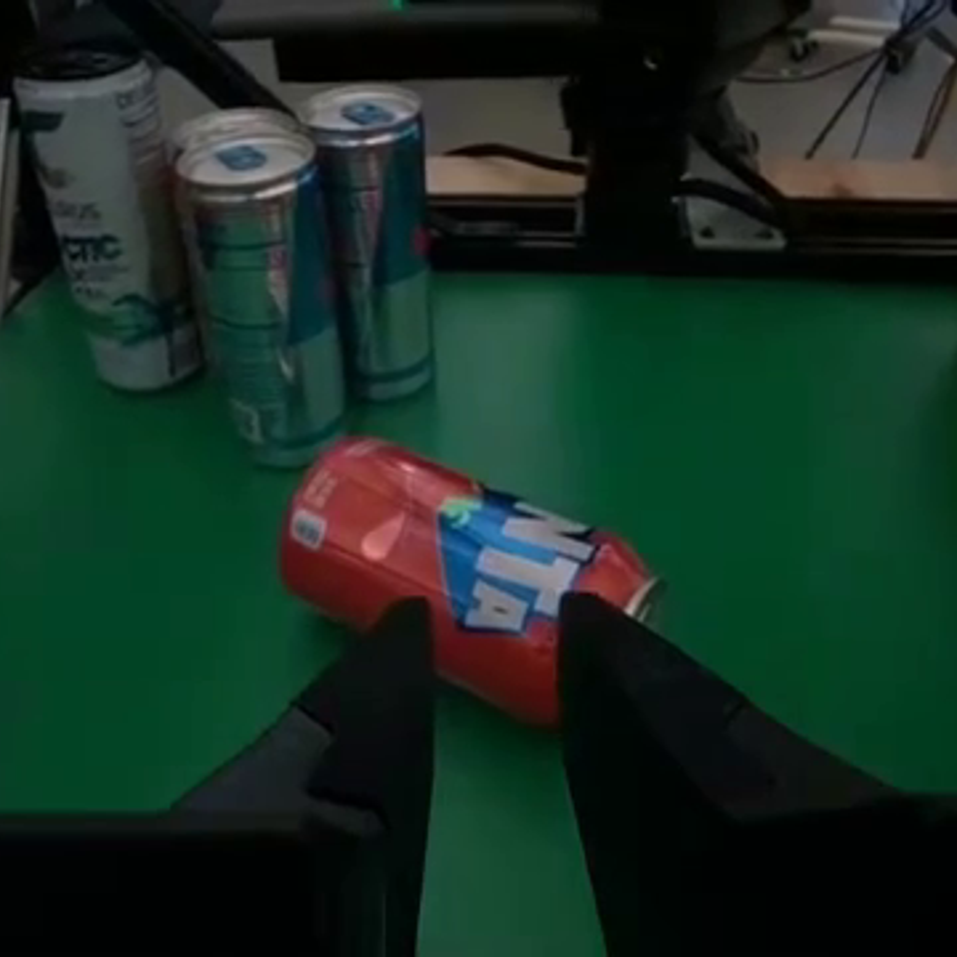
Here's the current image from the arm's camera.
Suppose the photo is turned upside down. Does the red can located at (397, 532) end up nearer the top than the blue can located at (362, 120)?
Yes
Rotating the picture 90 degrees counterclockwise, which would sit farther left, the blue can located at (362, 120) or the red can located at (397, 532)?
The blue can
